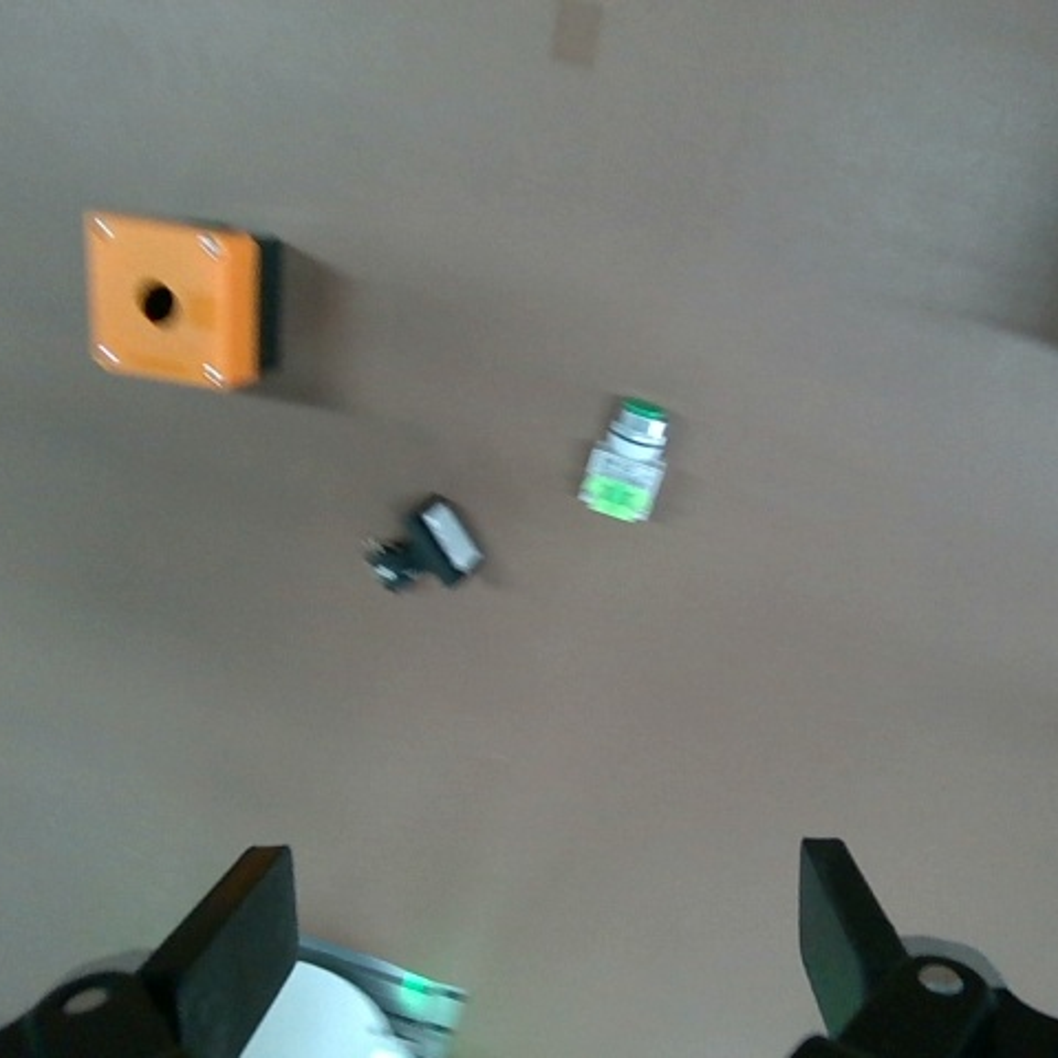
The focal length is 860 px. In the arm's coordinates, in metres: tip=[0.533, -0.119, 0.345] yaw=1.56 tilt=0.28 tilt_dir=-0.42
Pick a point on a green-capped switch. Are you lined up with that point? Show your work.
Green-capped switch: at (627, 468)
Where the gripper would land: (654, 447)
Error right in the picture ~ -0.015 m
Error up in the picture ~ -0.010 m
Picture right, in the arm's axes = (cos(yaw), sin(yaw)) = (cos(1.56), sin(1.56)) = (0.011, 1.000)
Picture up, in the arm's axes = (-sin(yaw), cos(yaw)) = (-1.000, 0.011)
Move = error right * picture right + error up * picture up = -0.015 * (0.011, 1.000) + (-0.010) * (-1.000, 0.011) = (0.010, -0.015) m
Goal = tip + move = (0.533, -0.119) + (0.010, -0.015) = (0.543, -0.134) m
Distance to move = sqrt(0.010**2 + (-0.015)**2) = 0.018 m
Lined up (within 0.02 m)? 0.018 < 0.02, so yes
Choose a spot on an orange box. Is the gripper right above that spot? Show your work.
Orange box: at (181, 307)
Where the gripper would land: (654, 447)
Error right in the picture ~ -0.237 m
Error up in the picture ~ 0.082 m
Picture right, in the arm's axes = (cos(yaw), sin(yaw)) = (cos(1.56), sin(1.56)) = (0.011, 1.000)
Picture up, in the arm's axes = (-sin(yaw), cos(yaw)) = (-1.000, 0.011)
Move = error right * picture right + error up * picture up = -0.237 * (0.011, 1.000) + 0.082 * (-1.000, 0.011) = (-0.085, -0.236) m
Goal = tip + move = (0.533, -0.119) + (-0.085, -0.236) = (0.448, -0.355) m
Distance to move = sqrt((-0.085)**2 + (-0.236)**2) = 0.251 m
Lined up (within 0.02 m)? 0.251 >= 0.02, so no
